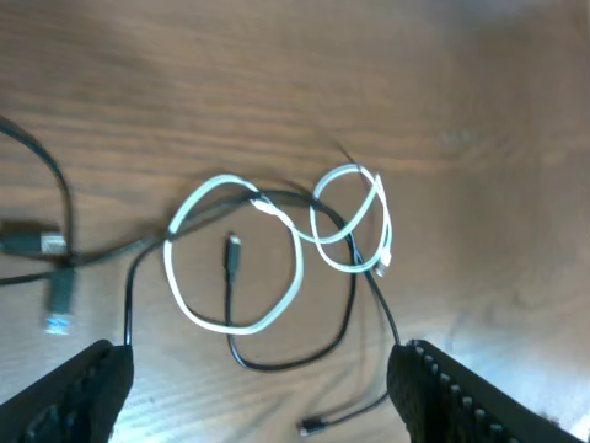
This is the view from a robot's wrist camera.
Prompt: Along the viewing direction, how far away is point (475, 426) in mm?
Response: About 70 mm.

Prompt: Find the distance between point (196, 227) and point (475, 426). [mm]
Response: About 264 mm.

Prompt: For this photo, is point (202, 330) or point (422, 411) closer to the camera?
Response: Point (422, 411).

